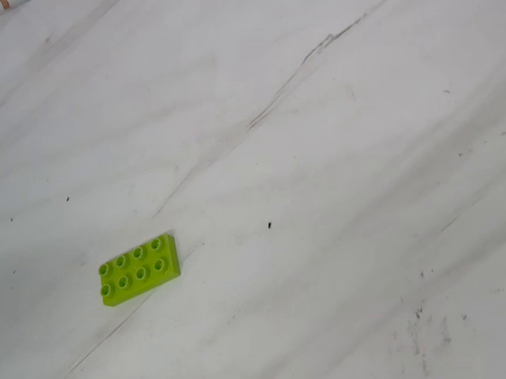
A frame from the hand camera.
If the green brick at <145, 266> swapped spots with whatever lies at the centre of the frame, would the green brick at <145, 266> head right or left?
right
Which image direction, left or right, takes a centred tool toward the green brick at <145, 266>?
left
